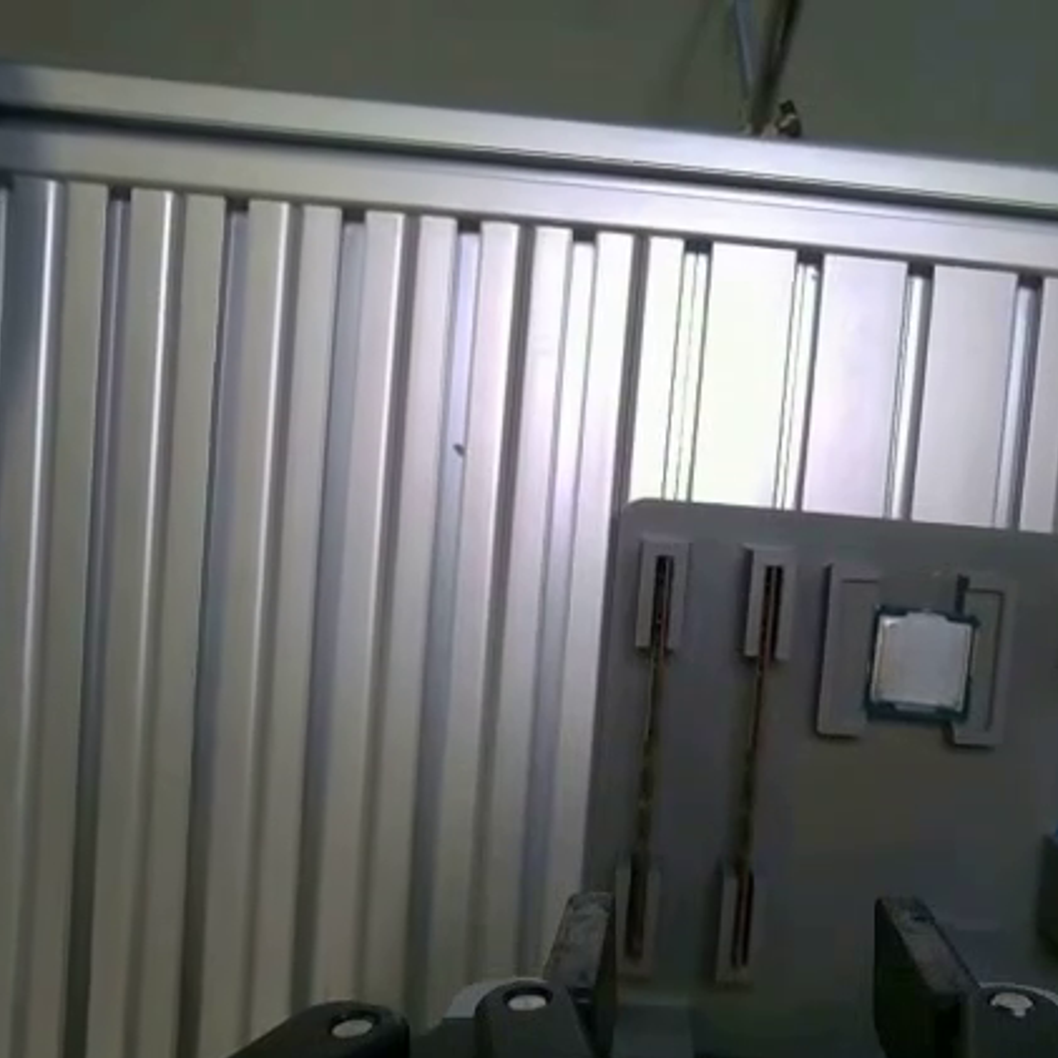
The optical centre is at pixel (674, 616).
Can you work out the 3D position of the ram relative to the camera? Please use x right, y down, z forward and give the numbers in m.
(0.026, 0.050, 0.345)
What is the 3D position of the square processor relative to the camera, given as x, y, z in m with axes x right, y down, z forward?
(0.084, 0.015, 0.336)
